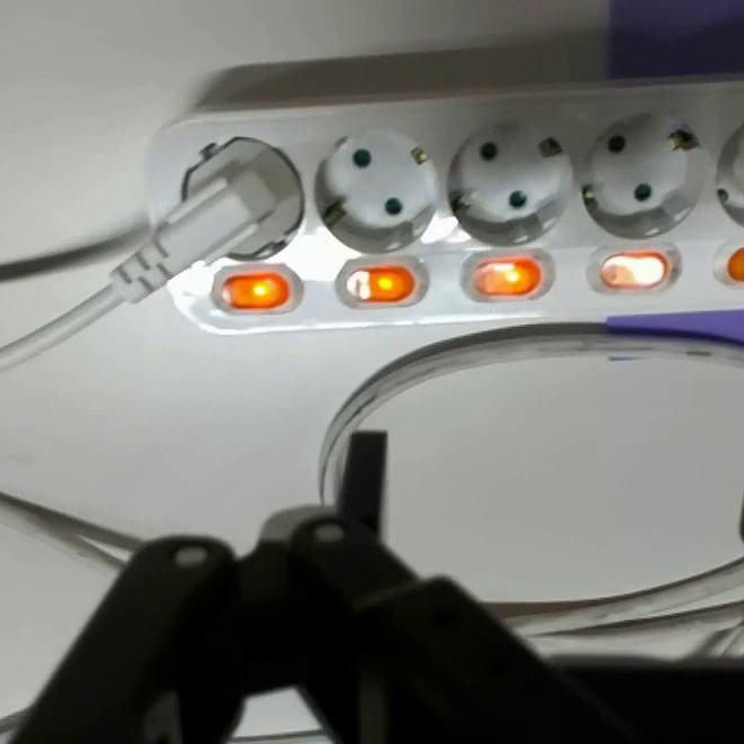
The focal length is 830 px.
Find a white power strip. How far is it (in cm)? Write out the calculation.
Location: (548, 180)
Endpoints: (637, 85), (648, 313)
Span in the image = sqrt((648 - 637)^2 + (313 - 85)^2) = 228 px
Actual span: about 7.5 cm
Distance = focal length * actual span / span in the image = 830 * 7.5 / 228 = 27.3 cm
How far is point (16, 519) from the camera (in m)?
0.353
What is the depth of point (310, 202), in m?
0.264
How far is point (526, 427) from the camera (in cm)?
34.2
